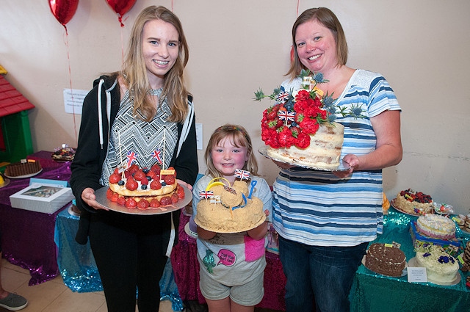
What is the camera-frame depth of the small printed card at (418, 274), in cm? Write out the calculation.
Edge pixels: (407, 274), (426, 274)
True size across the line of sight ≈ 12.7 cm
Size in the image = 426 - 407 = 19 px
Focal length ≈ 340 px
Depth = focal length · true size / size in the image = 340 · 12.7 / 19 = 227.3 cm
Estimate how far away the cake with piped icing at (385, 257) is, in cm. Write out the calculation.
Edge pixels: (364, 260), (406, 260)
True size across the line of sight ≈ 27.0 cm
Size in the image = 406 - 364 = 42 px
Depth = focal length · true size / size in the image = 340 · 27.0 / 42 = 218.6 cm
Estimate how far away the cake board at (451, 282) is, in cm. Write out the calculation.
Edge pixels: (407, 263), (459, 281)
True size across the line of sight ≈ 35.3 cm
Size in the image = √((459 - 407)² + (281 - 263)²) = 55 px
Depth = focal length · true size / size in the image = 340 · 35.3 / 55 = 218.2 cm
